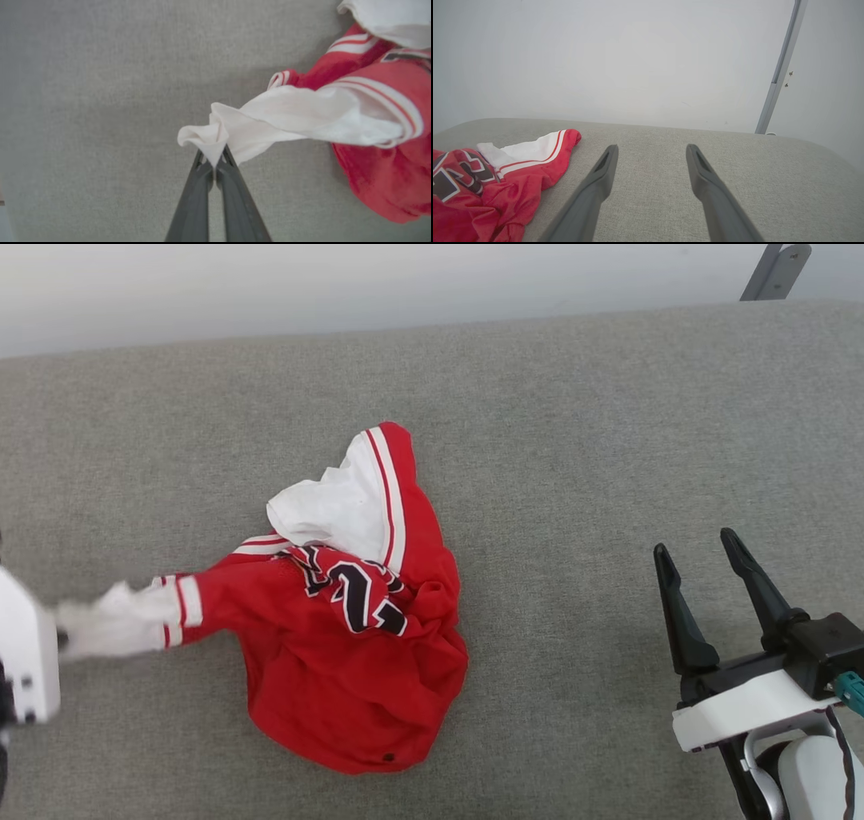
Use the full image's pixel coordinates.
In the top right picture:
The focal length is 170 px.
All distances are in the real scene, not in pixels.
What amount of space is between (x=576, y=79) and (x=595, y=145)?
33.0 centimetres

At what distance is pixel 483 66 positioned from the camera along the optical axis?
0.604 m

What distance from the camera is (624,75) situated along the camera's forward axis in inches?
21.70

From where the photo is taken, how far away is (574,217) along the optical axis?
0.063m

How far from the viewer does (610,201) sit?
8.96 inches

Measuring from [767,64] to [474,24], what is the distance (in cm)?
95.7

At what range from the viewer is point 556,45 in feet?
1.760

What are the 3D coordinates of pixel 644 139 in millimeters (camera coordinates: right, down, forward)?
(-9, 40, 372)

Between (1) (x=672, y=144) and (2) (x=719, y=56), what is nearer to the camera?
(1) (x=672, y=144)

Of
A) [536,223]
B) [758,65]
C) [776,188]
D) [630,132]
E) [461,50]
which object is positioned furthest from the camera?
[461,50]

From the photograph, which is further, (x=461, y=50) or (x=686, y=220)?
(x=461, y=50)

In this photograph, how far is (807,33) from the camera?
46.4 centimetres

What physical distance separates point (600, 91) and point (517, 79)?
32.5 cm

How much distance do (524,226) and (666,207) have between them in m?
0.177

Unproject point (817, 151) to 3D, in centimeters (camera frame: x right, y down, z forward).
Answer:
(36.0, 6.5, 34.4)

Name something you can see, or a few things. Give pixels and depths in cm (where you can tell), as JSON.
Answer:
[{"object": "grey metal bar", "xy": [779, 67], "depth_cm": 51.3}, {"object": "garment", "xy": [483, 188]}]

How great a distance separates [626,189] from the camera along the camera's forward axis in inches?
9.67

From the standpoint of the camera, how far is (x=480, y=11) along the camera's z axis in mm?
517
